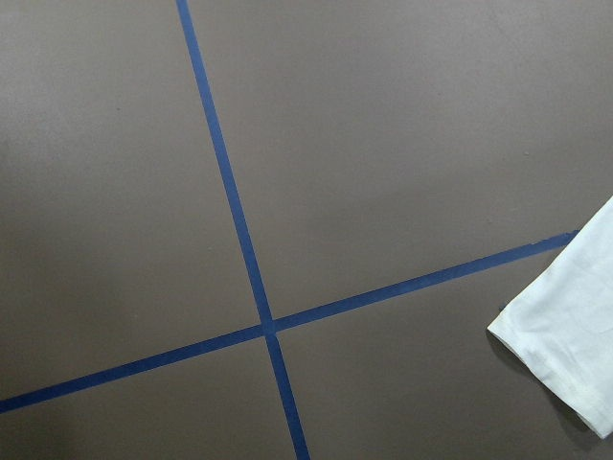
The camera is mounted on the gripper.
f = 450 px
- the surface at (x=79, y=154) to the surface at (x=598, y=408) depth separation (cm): 7
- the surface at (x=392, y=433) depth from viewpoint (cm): 35
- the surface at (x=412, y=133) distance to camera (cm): 40
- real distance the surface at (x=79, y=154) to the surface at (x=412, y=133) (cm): 30
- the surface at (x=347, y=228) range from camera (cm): 38
